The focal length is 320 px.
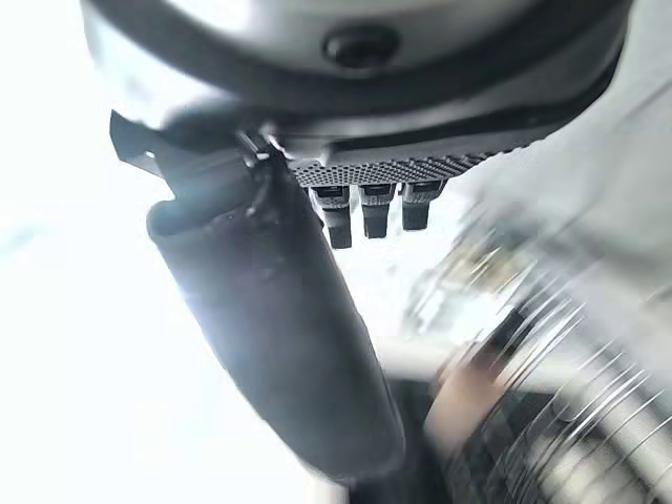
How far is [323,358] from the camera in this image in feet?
0.25

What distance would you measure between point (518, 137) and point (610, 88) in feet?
2.79

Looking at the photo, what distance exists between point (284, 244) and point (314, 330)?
0.86 inches

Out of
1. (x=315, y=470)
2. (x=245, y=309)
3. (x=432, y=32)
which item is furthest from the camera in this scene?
(x=315, y=470)

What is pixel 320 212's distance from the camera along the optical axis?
14.2 centimetres

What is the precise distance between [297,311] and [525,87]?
0.189 feet

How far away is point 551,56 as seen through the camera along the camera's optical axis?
0.05 metres

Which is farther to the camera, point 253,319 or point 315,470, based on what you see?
point 315,470

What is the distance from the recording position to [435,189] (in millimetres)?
123

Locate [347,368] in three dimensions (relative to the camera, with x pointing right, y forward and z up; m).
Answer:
(0.003, 0.079, -0.026)

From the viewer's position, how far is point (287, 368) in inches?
2.91

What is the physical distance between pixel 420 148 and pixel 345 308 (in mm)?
40

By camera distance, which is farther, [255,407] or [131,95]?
[255,407]

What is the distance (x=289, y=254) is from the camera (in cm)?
6.4

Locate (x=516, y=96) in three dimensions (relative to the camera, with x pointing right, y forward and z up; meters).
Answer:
(0.030, 0.051, 0.027)

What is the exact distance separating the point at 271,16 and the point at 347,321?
6.1cm

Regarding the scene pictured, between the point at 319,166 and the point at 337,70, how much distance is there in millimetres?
28

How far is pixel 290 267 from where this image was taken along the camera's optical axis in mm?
65

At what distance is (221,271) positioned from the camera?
61 millimetres

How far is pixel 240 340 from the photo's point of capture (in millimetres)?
69

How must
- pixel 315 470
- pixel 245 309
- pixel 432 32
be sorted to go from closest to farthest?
pixel 432 32 < pixel 245 309 < pixel 315 470

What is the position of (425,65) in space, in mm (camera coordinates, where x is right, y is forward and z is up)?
(14, 48, 30)
